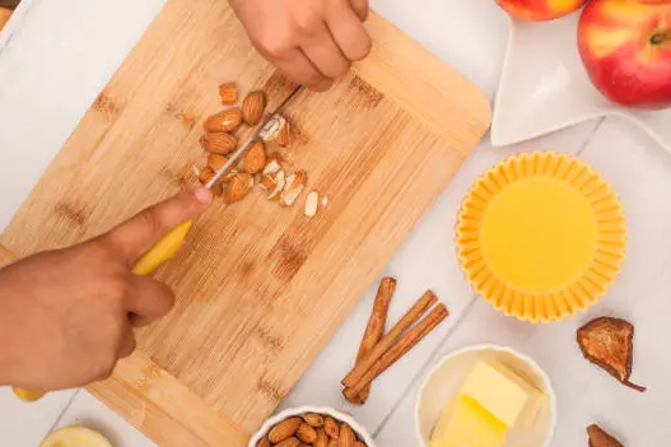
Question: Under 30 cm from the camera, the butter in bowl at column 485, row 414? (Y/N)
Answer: N

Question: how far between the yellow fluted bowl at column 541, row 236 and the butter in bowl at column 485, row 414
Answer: 11.6 cm

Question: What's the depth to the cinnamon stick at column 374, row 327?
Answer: 79.9 cm

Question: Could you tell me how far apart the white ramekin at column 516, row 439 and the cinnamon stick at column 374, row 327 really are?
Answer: 11.4 cm

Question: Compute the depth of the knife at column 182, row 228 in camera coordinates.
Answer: 74.7 cm

